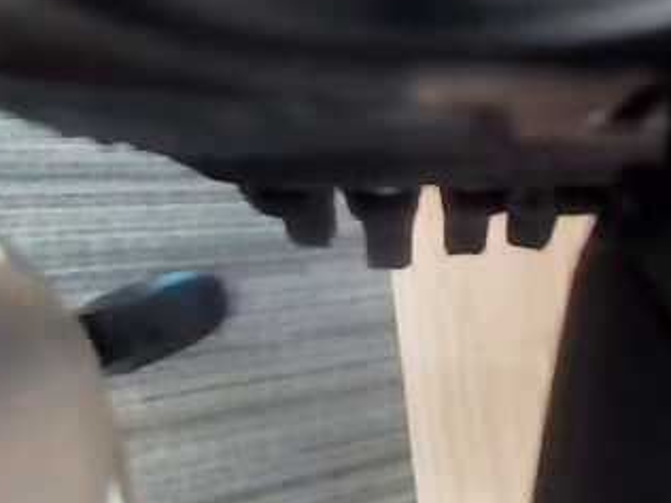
does the point at x=291, y=378 sit further than 100cm away from the lens
[a] No
[b] Yes
[a]

Which one is farther, camera-wise: the point at x=228, y=177 or the point at x=396, y=124?
[a] the point at x=228, y=177
[b] the point at x=396, y=124
[a]

How far into the scene is the point at x=26, y=98, counting from the camera?
[a] 11.9cm
[b] 6.6cm
[b]

How far from the point at x=340, y=336 is the point at x=228, y=177?
[a] 431.1cm
[b] 53.0cm
[c] 214.4cm
[d] 106.7cm
[b]

From the viewpoint of this shot, is the point at x=497, y=463 under 23cm away?
[a] No
[b] Yes
[a]

How far into the scene is the point at x=340, y=336, counting from the camera?
[a] 60.3cm
[b] 114.4cm
[a]

